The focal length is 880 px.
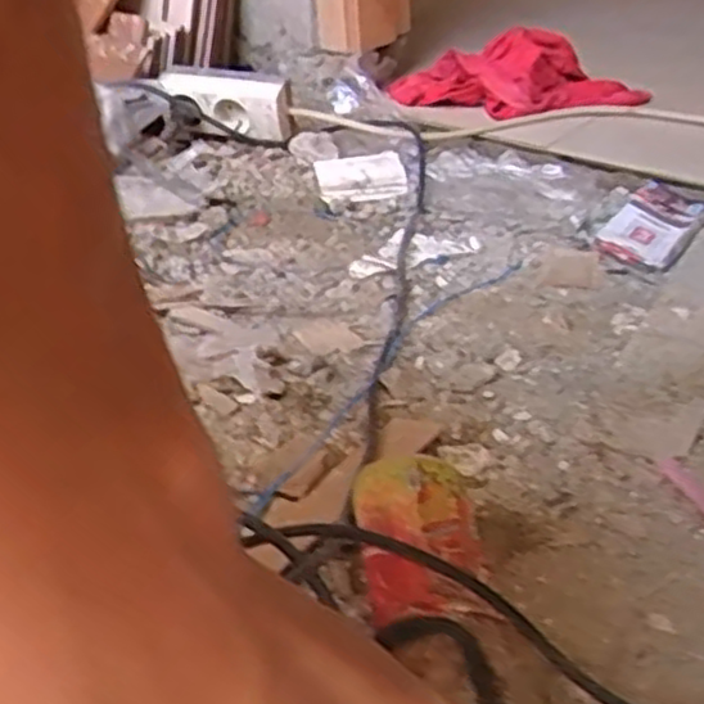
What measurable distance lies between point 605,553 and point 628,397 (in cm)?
13.3

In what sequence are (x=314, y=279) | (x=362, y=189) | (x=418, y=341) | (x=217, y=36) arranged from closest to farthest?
(x=418, y=341) < (x=314, y=279) < (x=362, y=189) < (x=217, y=36)

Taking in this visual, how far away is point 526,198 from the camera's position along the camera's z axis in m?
0.82

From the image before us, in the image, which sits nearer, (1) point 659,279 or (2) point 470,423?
(2) point 470,423

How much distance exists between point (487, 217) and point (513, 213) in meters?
0.03

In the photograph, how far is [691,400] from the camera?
1.787 ft

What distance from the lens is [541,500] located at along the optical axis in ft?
1.61

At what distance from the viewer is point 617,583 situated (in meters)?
0.44

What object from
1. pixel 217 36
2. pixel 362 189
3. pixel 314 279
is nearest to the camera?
pixel 314 279

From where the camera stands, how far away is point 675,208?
2.498 ft

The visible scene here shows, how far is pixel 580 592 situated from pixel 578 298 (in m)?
0.29

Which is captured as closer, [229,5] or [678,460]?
[678,460]

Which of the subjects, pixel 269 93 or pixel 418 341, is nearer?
pixel 418 341

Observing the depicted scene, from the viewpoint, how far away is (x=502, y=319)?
65.5cm

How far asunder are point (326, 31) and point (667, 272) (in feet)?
1.59

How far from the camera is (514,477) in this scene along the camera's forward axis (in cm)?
50.9

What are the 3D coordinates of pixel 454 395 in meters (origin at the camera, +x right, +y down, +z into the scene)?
(0.067, 0.028, 0.575)

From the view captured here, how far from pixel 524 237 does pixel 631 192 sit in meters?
0.11

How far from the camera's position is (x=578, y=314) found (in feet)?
2.16

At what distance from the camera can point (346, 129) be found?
0.93 metres

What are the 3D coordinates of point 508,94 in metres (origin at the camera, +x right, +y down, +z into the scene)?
(0.166, -0.274, 0.936)

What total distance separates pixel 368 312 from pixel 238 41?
51.8 cm

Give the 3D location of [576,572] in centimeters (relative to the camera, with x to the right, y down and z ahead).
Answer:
(11.6, 11.4, 45.2)
